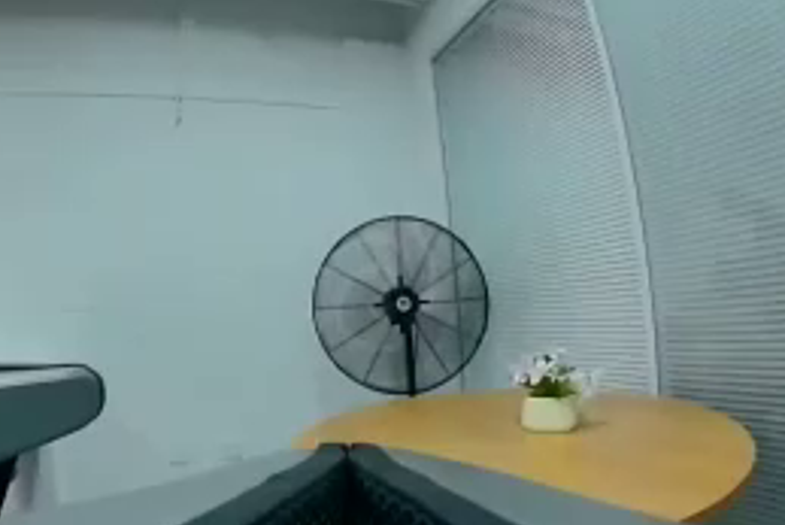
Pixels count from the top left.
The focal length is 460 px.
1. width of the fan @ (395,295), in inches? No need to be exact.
That'd be about 32 inches.
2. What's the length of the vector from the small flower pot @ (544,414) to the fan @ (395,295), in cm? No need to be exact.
About 110 centimeters apart.
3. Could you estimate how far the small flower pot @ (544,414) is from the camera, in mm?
Depth: 944 millimeters.
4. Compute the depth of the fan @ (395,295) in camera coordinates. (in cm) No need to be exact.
202 centimeters.
